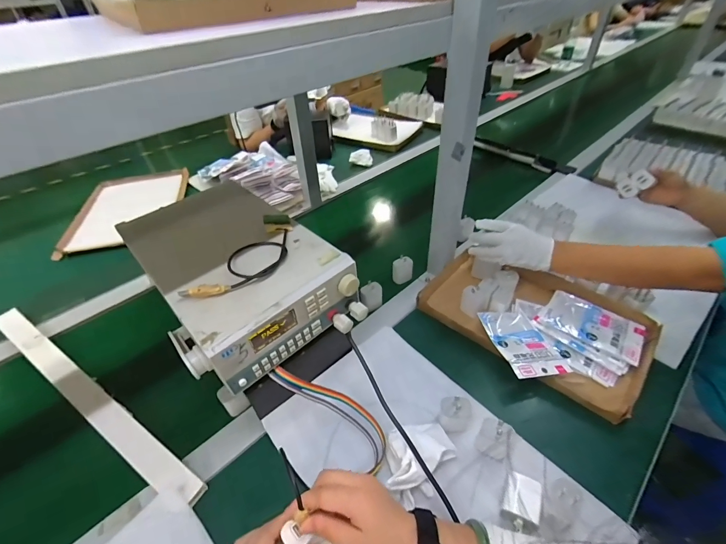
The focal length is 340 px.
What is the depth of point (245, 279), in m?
0.46
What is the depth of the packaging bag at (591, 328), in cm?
59.1
